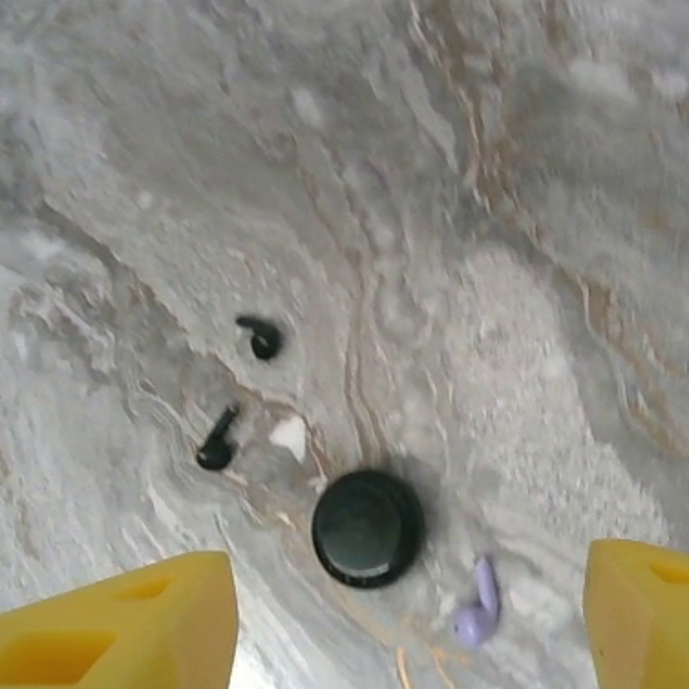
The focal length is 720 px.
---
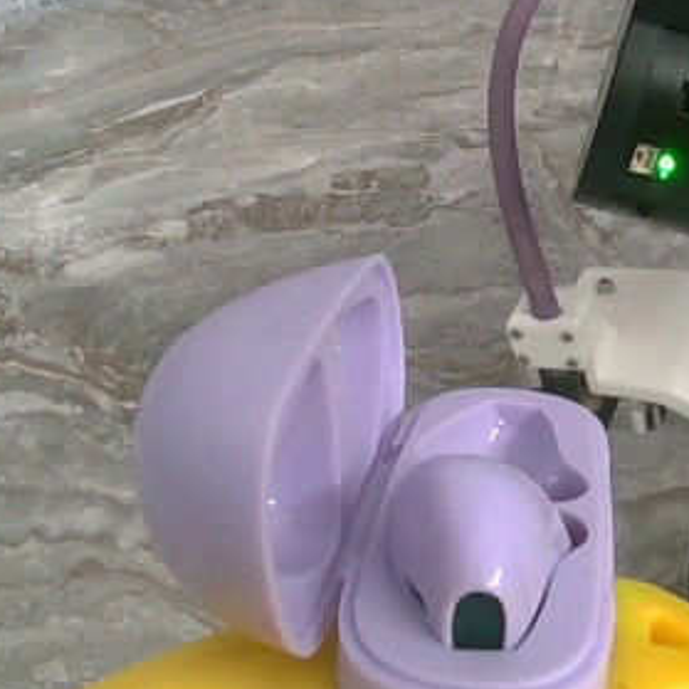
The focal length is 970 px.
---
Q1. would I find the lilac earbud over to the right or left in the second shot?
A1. Right.

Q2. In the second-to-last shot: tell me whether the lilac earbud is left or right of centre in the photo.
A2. Right.

